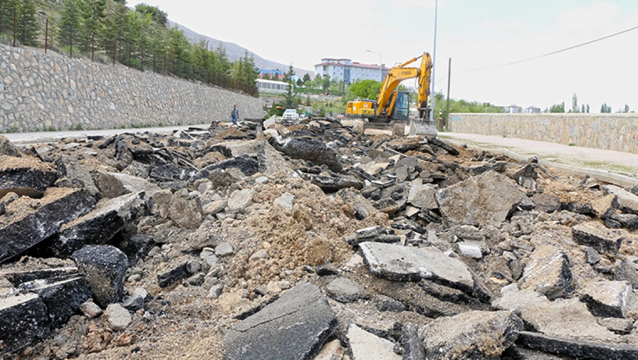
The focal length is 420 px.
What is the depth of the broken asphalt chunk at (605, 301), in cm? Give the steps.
Edge pixels: (579, 296), (630, 296)
Physical size: about 38.2 cm
Size in pixels = 630 - 579 = 51 px
Depth = focal length * physical size / size in pixels = 420 * 38.2 / 51 = 314.6 cm
